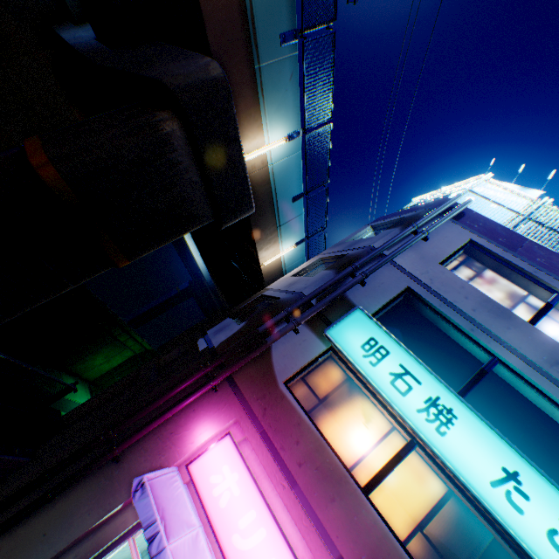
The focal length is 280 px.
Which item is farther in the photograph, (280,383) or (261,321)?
(261,321)

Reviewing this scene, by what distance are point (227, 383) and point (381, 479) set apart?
3945 millimetres

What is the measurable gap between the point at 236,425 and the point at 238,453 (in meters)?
0.65

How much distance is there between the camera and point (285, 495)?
5.60 metres

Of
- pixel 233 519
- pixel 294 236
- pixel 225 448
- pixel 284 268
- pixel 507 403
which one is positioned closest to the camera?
pixel 233 519

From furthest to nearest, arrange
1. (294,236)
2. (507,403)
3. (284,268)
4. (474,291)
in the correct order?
(284,268) > (294,236) > (474,291) > (507,403)

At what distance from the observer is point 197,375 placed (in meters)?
6.93

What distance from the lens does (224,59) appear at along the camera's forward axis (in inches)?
271

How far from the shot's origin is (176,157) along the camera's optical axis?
6.91 meters

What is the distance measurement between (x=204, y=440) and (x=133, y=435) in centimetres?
157

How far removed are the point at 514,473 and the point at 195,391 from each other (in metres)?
6.74

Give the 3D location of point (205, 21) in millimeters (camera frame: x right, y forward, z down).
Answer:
(-1636, 6195, -5721)

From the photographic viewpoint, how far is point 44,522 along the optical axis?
571 cm

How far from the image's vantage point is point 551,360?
666cm

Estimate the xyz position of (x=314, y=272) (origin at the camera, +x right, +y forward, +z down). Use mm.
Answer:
(1519, 12000, -319)

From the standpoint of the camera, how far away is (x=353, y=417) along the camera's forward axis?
689 cm

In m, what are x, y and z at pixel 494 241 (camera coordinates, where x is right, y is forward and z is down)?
(6.96, 9.04, -1.23)

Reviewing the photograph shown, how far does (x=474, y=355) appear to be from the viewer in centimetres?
754

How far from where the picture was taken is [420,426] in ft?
19.7

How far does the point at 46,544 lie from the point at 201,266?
18.6 meters

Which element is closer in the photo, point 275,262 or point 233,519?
point 233,519

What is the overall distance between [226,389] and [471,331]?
6.47m

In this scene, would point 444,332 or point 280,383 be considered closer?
point 280,383
